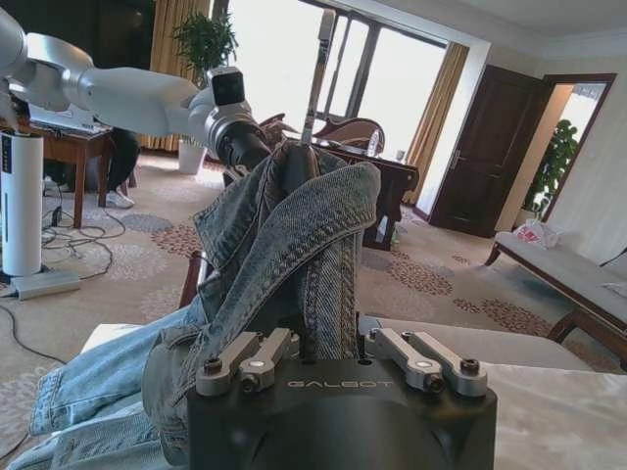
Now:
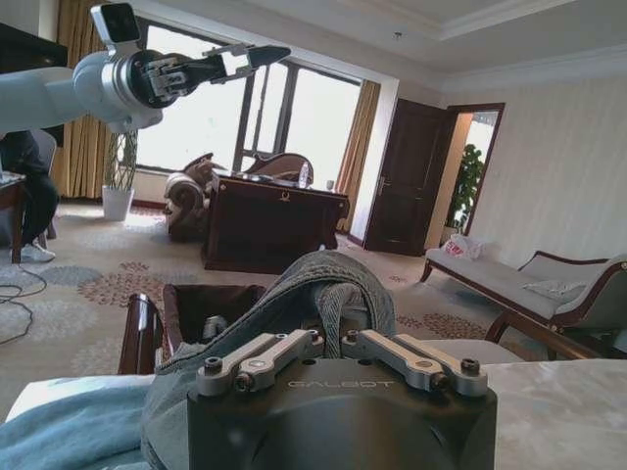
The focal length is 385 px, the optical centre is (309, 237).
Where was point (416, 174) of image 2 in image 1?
[497, 150]
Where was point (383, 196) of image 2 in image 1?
[456, 171]
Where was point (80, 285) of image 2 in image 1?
[153, 233]
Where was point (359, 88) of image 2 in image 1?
[444, 51]
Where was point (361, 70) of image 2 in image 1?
[450, 31]
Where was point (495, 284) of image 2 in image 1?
[569, 278]
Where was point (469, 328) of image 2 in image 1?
[532, 321]
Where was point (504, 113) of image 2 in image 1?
[613, 85]
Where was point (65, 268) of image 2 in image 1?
[141, 216]
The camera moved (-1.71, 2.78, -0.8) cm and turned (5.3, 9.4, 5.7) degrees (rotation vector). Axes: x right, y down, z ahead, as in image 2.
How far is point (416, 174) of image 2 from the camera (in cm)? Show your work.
In image 1: (497, 150)
Lens distortion: small
Without the rotation = (497, 150) rotated by (-5.3, -9.4, -5.7) degrees = (415, 177)
Disparity in y = 177 - 174 = 3 px, too small to triangulate
Estimated depth ≈ 512.6 cm
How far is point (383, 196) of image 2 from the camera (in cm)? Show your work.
In image 1: (456, 171)
Lens distortion: small
Without the rotation = (456, 171) rotated by (-5.3, -9.4, -5.7) degrees = (381, 199)
Disparity in y = 199 - 196 = 3 px, too small to triangulate
Estimated depth ≈ 509.5 cm
